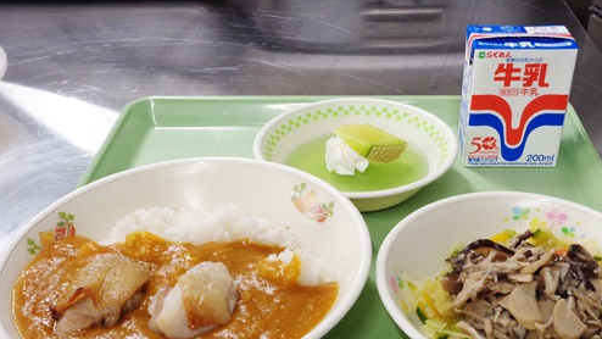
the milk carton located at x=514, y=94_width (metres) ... 0.072
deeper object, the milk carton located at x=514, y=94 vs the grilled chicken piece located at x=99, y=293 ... milk carton
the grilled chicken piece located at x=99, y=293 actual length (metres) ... 0.059
